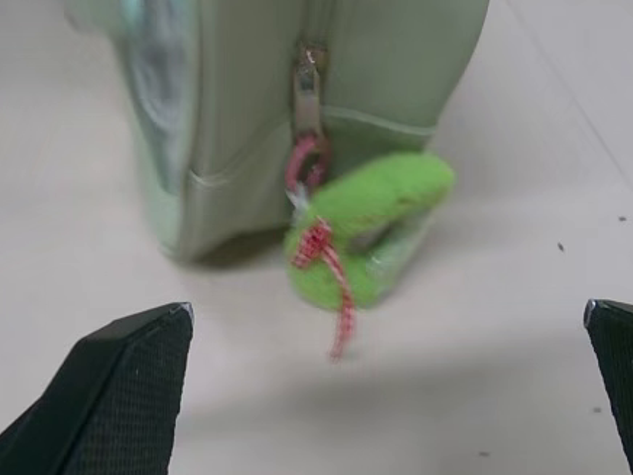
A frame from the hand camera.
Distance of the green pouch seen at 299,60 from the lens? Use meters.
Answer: 0.168 m
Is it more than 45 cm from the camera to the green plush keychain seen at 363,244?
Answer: nope
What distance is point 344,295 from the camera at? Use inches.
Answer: 8.8 in
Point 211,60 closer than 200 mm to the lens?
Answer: yep
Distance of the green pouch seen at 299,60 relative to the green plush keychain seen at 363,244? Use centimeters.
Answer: 7.3 cm
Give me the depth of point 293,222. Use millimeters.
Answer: 211 mm
